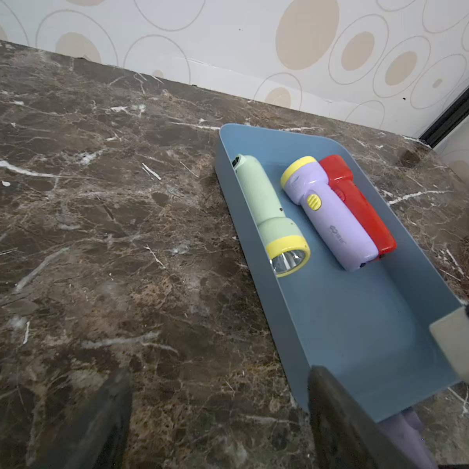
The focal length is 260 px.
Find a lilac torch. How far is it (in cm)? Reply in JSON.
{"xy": [304, 181], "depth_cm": 28.4}
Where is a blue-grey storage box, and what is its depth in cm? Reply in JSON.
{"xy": [348, 321], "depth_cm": 23.8}
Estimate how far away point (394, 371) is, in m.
0.224
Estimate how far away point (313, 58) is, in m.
0.460
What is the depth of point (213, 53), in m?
0.417
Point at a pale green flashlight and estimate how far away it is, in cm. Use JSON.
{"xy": [283, 240], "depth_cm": 20.9}
